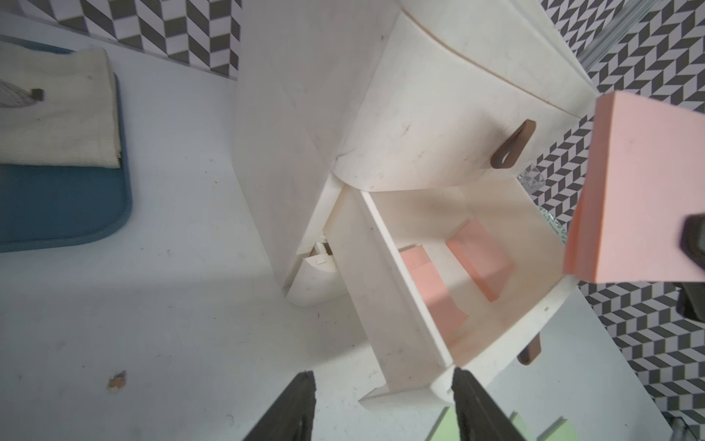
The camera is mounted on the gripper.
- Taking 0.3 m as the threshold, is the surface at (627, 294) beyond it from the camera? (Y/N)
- Y
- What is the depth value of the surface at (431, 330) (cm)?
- Its depth is about 12.7 cm.
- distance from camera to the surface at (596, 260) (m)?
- It's 0.127 m away.
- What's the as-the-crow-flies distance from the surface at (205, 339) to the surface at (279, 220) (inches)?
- Estimated: 4.3 in.
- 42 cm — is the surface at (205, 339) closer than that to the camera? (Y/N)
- Y
